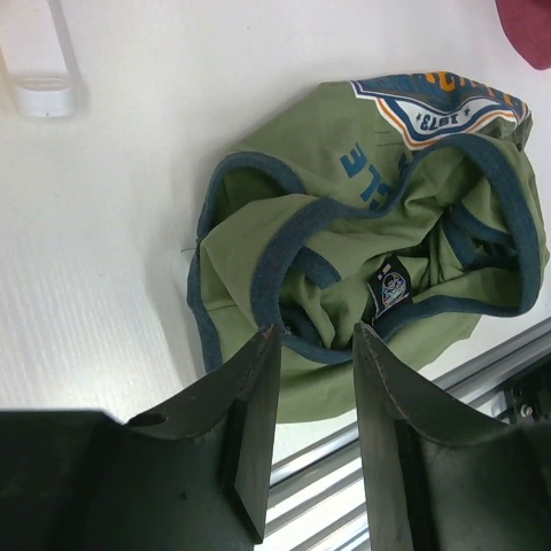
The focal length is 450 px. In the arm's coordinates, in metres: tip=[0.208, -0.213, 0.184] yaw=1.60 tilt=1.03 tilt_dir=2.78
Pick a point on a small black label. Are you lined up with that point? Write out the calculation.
Small black label: pixel (389, 286)
Going straight down, the gripper lands at: (199, 317)
Gap right in the picture ≈ 0.125 m
Gap up in the picture ≈ 0.018 m
Picture right, in the arm's axes = (cos(yaw), sin(yaw)) = (cos(1.60), sin(1.60)) = (-0.029, 1.000)
Picture up, in the arm's axes = (-sin(yaw), cos(yaw)) = (-1.000, -0.029)
Move = gap right × picture right + gap up × picture up = 0.125 × (-0.029, 1.000) + 0.018 × (-1.000, -0.029) = (-0.022, 0.124) m
New position = tip + move = (0.208, -0.213) + (-0.022, 0.124) = (0.186, -0.089) m
Length of the move = √((-0.022)² + 0.124²) = 0.126 m
Lined up (within 0.02 m)? 0.126 ≥ 0.02, so no
